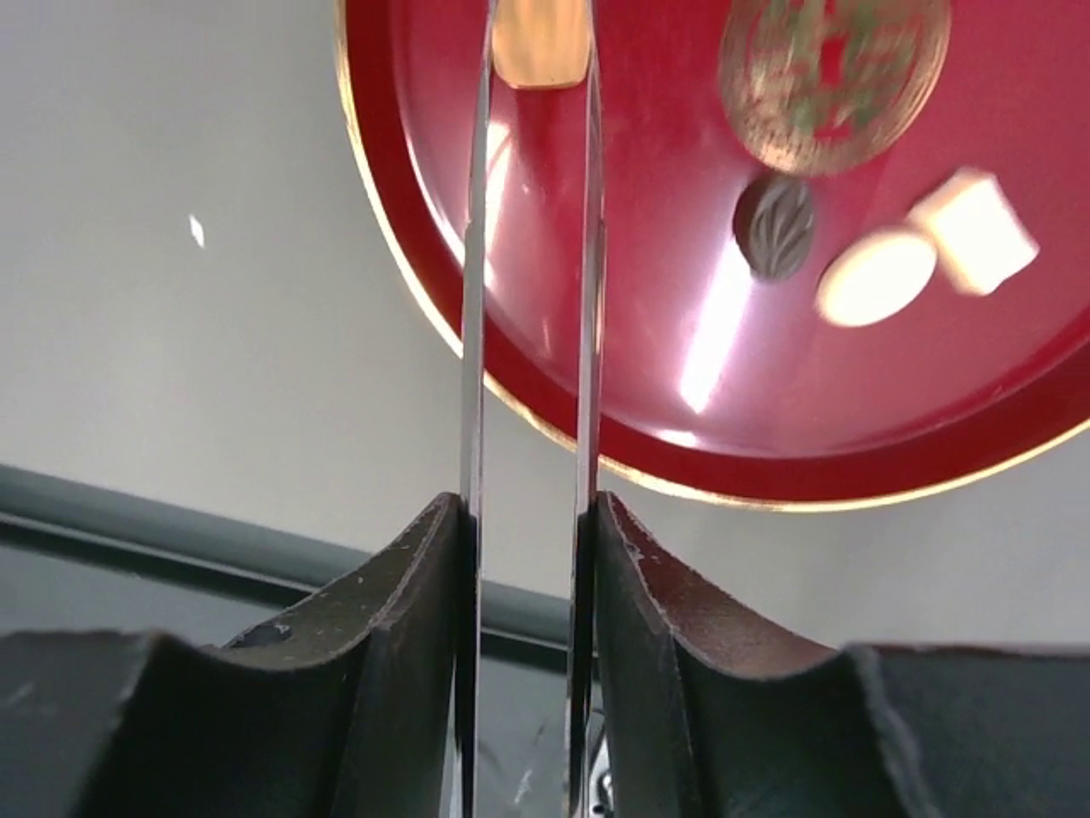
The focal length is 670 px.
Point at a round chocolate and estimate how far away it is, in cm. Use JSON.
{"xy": [774, 213], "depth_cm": 21.5}
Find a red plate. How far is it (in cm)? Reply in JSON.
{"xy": [740, 399], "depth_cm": 25.4}
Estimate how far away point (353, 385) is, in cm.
26.3
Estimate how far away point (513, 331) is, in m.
0.248
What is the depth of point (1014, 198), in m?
0.224
